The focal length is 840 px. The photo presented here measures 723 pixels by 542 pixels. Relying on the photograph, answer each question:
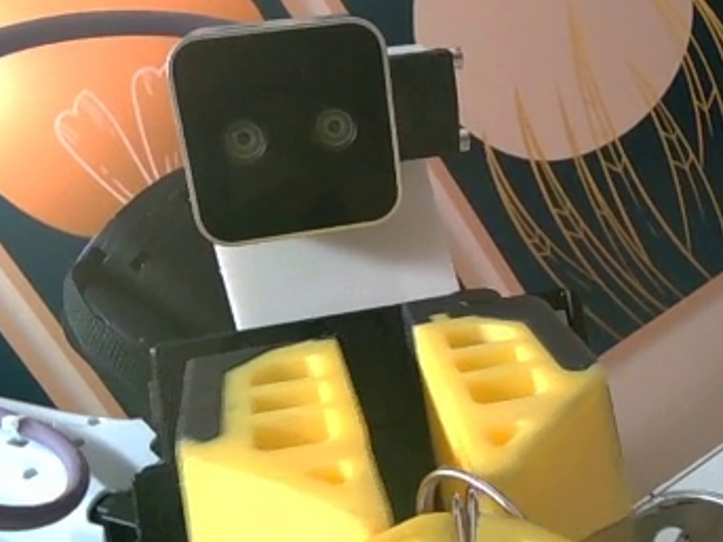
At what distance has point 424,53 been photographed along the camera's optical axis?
173 millimetres

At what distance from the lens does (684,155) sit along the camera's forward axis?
0.739 metres

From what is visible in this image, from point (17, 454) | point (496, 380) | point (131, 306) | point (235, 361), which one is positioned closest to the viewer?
point (496, 380)

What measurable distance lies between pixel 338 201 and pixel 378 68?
0.029 metres

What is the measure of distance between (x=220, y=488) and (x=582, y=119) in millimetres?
679

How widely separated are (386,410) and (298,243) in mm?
40

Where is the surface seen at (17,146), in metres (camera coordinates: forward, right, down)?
(0.716, -0.281, -0.103)

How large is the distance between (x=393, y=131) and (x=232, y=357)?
57 millimetres

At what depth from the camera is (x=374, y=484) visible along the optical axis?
0.341 ft

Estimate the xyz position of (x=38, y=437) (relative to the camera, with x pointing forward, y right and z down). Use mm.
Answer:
(339, -124, 65)

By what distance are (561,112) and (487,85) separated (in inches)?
2.81

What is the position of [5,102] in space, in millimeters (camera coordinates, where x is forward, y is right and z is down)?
(711, -289, -138)

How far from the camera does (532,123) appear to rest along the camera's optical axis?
73.2cm

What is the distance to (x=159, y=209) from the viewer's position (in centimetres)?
25.2

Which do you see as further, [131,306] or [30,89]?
[30,89]

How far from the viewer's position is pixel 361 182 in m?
0.178

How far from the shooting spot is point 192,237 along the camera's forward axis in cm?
25.1

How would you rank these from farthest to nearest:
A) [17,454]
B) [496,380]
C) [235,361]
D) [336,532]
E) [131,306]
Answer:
[17,454] → [131,306] → [235,361] → [496,380] → [336,532]

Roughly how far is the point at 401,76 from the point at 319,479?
0.096 m

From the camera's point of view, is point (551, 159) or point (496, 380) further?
point (551, 159)

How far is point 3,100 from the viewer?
71.1 centimetres

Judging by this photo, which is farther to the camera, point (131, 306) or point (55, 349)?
point (55, 349)

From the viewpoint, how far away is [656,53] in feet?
2.388
